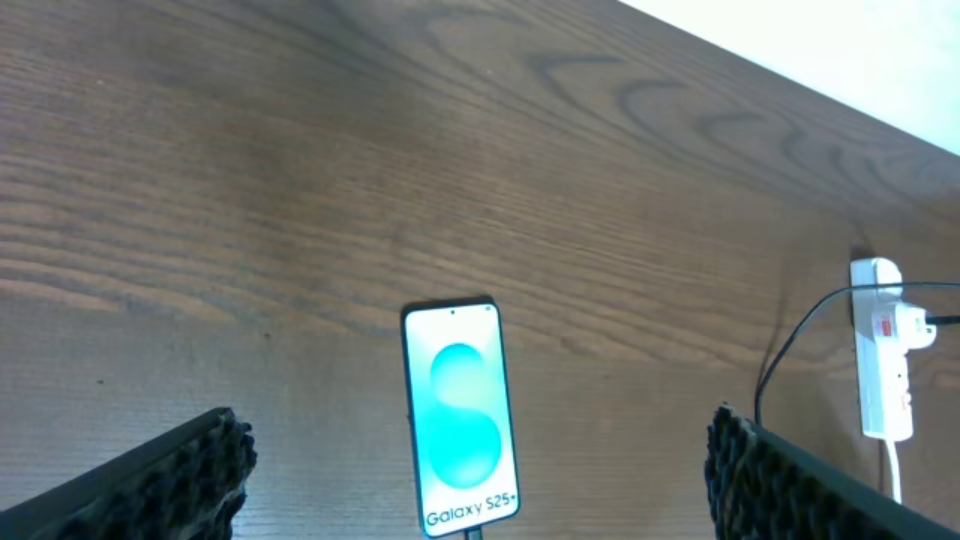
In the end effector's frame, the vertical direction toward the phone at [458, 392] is down.
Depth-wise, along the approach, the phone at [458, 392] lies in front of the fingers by 0.21m.
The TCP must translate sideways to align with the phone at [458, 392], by 0.02m left.
